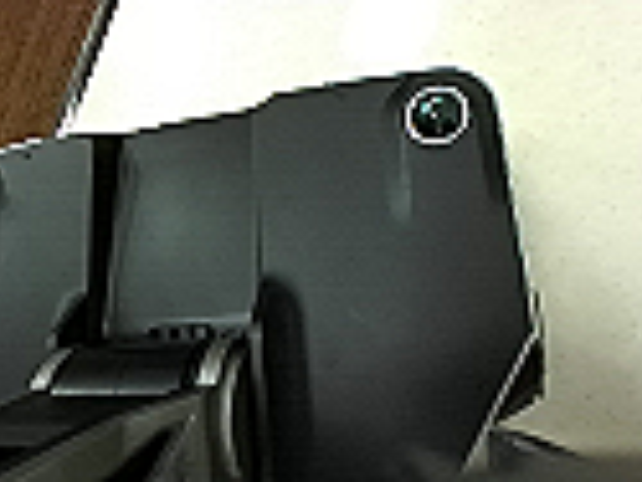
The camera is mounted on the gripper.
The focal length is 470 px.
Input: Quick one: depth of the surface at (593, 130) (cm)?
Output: 67.4cm
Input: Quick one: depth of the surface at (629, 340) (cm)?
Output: 65.2cm
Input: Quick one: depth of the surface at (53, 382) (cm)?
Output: 34.9cm
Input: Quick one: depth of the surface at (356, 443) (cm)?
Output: 38.4cm
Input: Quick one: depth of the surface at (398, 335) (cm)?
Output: 39.4cm
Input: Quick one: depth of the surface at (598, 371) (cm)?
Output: 65.4cm
